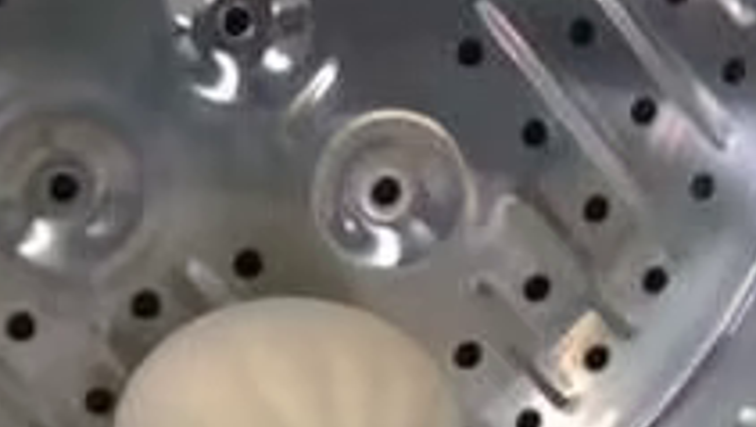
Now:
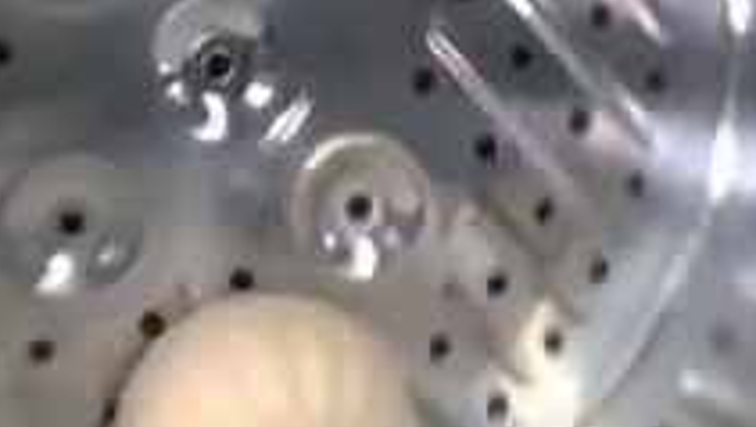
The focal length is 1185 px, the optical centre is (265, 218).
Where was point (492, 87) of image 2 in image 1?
[547, 66]
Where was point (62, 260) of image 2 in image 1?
[50, 228]
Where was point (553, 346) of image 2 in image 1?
[596, 362]
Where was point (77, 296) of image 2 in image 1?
[63, 268]
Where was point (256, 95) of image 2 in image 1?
[277, 57]
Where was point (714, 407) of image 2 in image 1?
out of view
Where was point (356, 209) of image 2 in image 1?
[383, 194]
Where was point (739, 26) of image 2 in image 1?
out of view
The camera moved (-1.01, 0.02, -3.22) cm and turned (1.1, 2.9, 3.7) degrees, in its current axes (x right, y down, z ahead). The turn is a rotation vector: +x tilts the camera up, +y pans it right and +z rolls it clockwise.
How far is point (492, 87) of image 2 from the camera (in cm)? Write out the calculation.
Same point in image 1: (547, 66)
Lens distortion: small
With the camera's turn undone = (547, 66) rotated by (-1.1, -2.9, -3.7) degrees = (474, 75)
Disparity in x = 474 − 492 = -18 px
Pixels from centre = 474 − 265 = 209 px
Depth = (focal length × move right − pixels from centre × move ahead) / disparity = (1185 × (-1.01) − 209 × (-3.22)) / (-18) = (-1196.85 − (-672.98)) / (-18) = -523.87 / (-18) = 29.1 cm
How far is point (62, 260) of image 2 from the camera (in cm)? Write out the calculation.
Same point in image 1: (50, 228)
Lens distortion: small
With the camera's turn undone = (50, 228) rotated by (-1.1, -2.9, -3.7) degrees = (-11, 267)
Disparity in x = -11 − 62 = -73 px
Pixels from centre = -11 − 265 = -276 px
Depth = (focal length × move right − pixels from centre × move ahead) / disparity = (1185 × (-1.01) − (-276) × (-3.22)) / (-73) = (-1196.85 − 888.72) / (-73) = -2085.57 / (-73) = 28.6 cm
